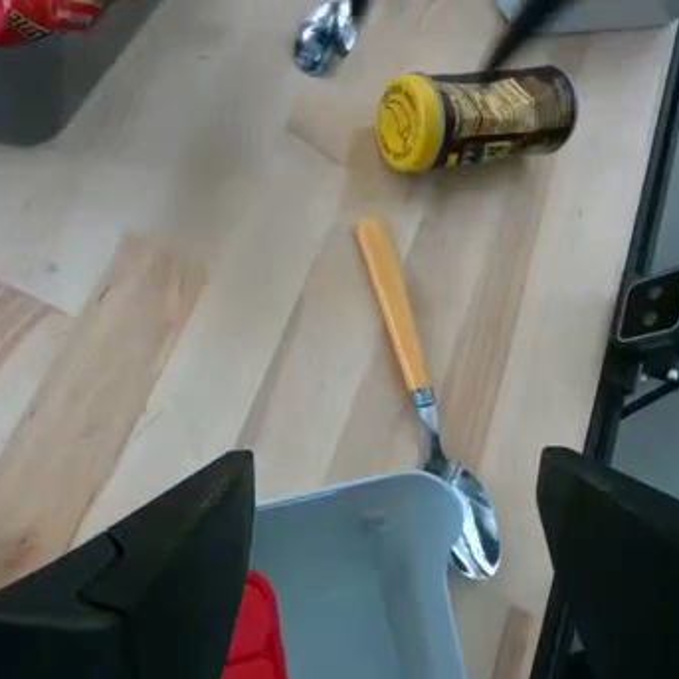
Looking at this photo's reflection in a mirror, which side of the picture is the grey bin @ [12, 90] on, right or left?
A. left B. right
B
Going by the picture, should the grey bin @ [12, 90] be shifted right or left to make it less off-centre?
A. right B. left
A
